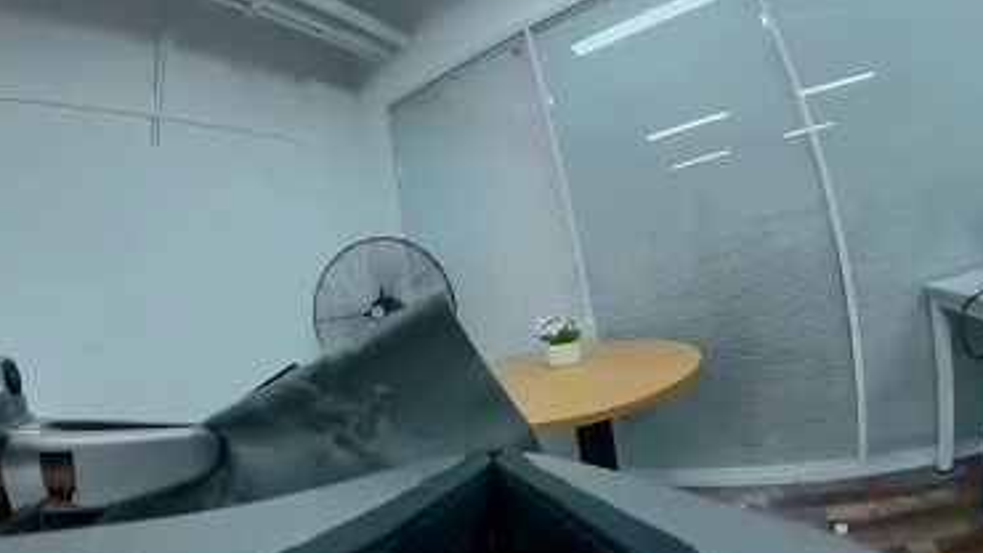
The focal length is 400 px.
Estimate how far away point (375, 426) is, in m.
0.204
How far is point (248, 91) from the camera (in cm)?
202.3
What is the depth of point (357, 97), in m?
2.669
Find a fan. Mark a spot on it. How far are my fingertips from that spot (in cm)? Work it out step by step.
Where the fingertips would meet: at (468, 442), depth ≈ 10.7 cm
Fan: at (375, 277), depth ≈ 210.7 cm
Forward = object depth - fingertip depth = 210.7 - 10.7 = 200.0 cm
Right of the fingertips ≈ -62.4 cm
Down from the fingertips ≈ 7.4 cm
Distance = √(forward² + right² + down²) = √(200.0² + (-62.4)² + 7.4²) = 209.6 cm
